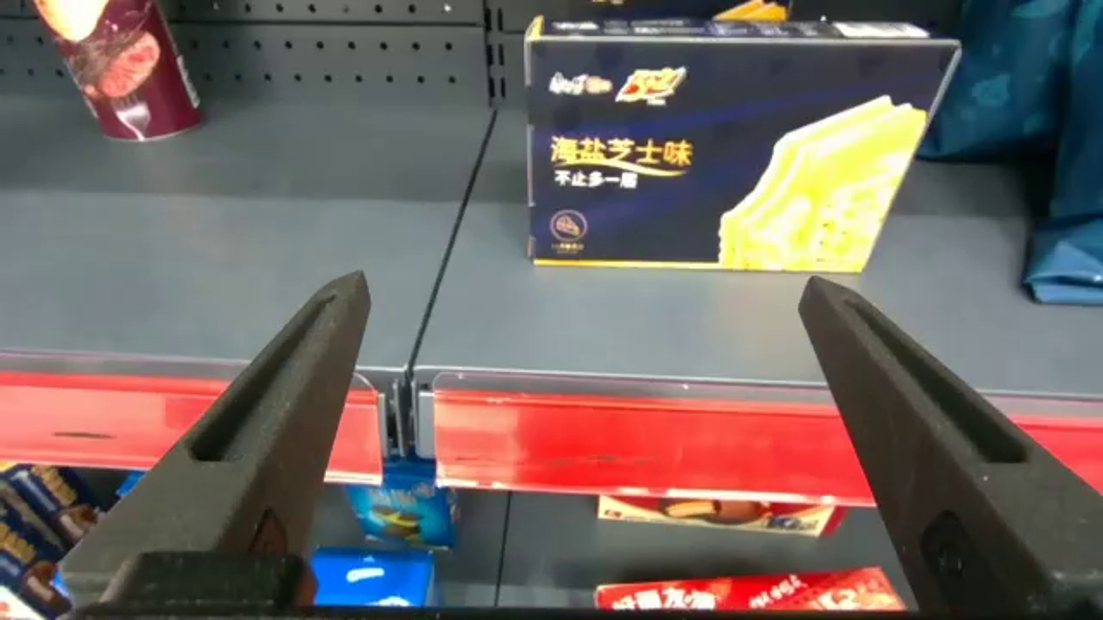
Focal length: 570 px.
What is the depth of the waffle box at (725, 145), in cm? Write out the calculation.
Physical span ≈ 16.3 cm
Endpoints: (530, 143), (916, 148)
Span in the image = √((916 - 530)² + (148 - 143)²) = 386 px
Depth = focal length · physical span / span in the image = 570 · 16.3 / 386 = 24.1 cm
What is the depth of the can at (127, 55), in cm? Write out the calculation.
Physical span ≈ 6.5 cm
Endpoints: (77, 81), (169, 35)
Span in the image = √((169 - 77)² + (81 - 35)²) = 103 px
Depth = focal length · physical span / span in the image = 570 · 6.5 / 103 = 36.0 cm
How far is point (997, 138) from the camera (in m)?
0.347
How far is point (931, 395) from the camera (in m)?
0.091
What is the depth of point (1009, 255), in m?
0.290
